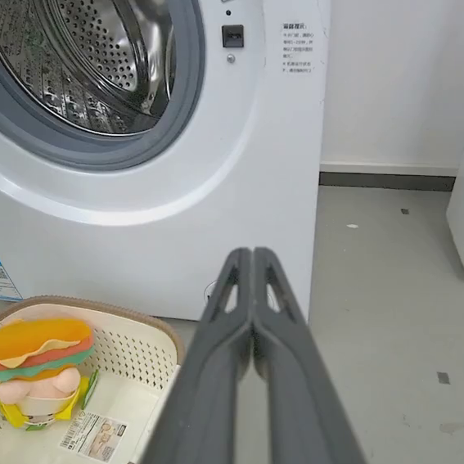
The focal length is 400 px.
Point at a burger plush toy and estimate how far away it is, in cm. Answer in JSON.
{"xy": [33, 352], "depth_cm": 51.6}
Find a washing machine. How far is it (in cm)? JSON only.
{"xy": [84, 82], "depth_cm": 82.6}
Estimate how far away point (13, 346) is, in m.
0.523
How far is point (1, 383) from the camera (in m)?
0.519
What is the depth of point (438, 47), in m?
0.811
